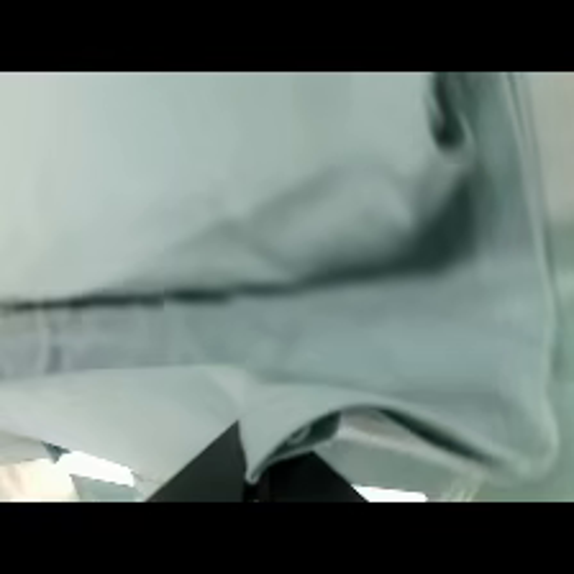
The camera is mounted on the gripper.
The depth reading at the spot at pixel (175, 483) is 140 mm.
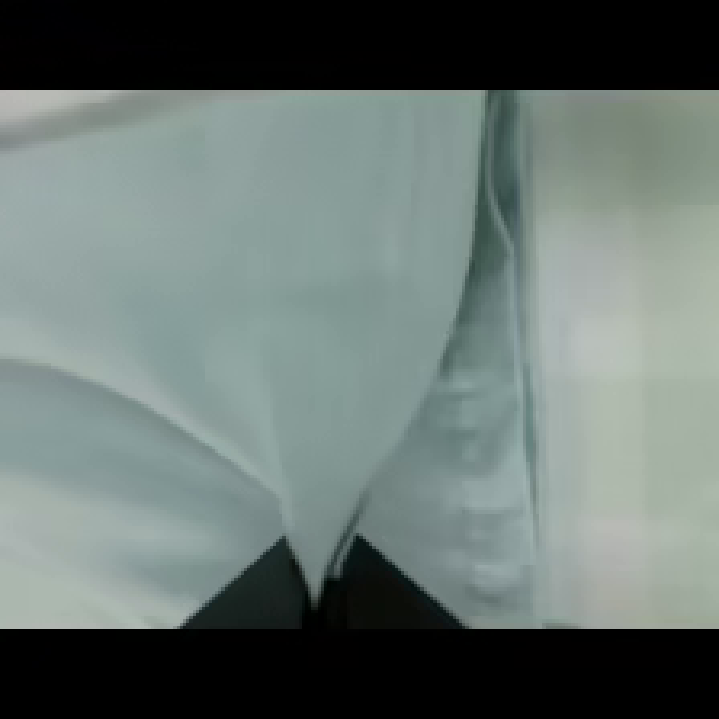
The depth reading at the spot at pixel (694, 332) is 172 mm.
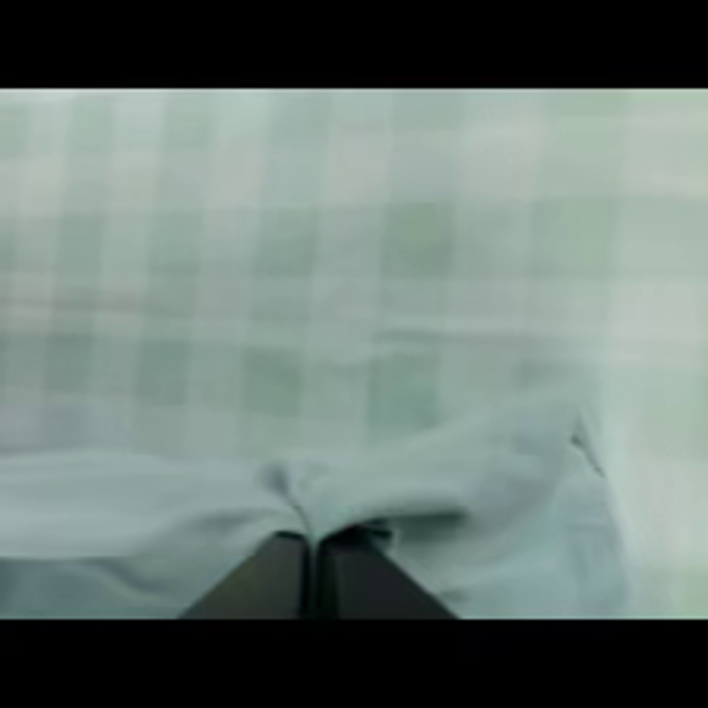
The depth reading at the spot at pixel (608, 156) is 335 mm.
